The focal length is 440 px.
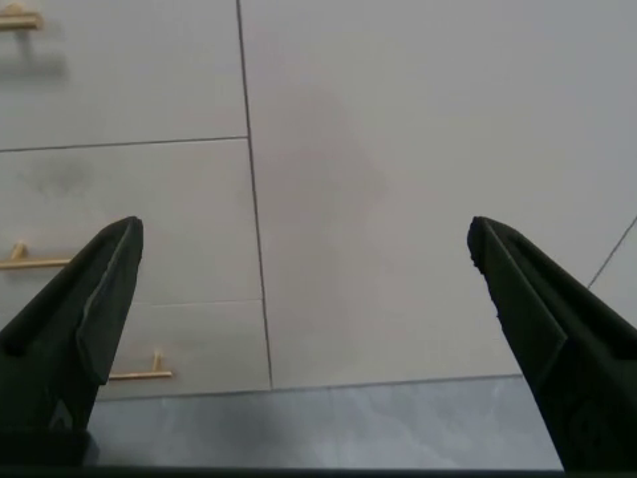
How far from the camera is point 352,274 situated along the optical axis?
0.487 metres

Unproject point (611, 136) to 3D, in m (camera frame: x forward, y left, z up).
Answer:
(0.389, -0.248, 0.088)

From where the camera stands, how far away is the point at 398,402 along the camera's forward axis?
0.745 m

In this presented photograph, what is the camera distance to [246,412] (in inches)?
28.37

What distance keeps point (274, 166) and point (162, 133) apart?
0.314 feet

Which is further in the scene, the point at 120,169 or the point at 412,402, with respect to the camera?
the point at 412,402

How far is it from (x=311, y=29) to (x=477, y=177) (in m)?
0.206

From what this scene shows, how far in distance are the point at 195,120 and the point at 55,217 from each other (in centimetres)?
17.7

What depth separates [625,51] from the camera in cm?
33.2

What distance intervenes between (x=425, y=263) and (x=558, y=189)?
145mm

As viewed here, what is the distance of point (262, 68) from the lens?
305 mm

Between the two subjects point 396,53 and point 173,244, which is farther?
point 173,244

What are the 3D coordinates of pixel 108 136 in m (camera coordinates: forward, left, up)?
(0.329, 0.169, 0.083)

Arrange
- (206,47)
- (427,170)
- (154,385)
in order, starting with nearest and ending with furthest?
1. (206,47)
2. (427,170)
3. (154,385)

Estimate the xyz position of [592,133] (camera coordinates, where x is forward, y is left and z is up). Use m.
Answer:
(0.384, -0.230, 0.089)

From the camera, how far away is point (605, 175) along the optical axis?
424 mm

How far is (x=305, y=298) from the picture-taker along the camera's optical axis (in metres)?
0.511

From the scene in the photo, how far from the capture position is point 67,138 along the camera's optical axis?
325 millimetres

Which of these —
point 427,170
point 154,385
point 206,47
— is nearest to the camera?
point 206,47

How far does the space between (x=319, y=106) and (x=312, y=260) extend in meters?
0.181

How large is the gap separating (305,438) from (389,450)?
0.434 ft

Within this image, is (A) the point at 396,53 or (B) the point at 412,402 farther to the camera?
(B) the point at 412,402

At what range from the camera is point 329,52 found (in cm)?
30.2
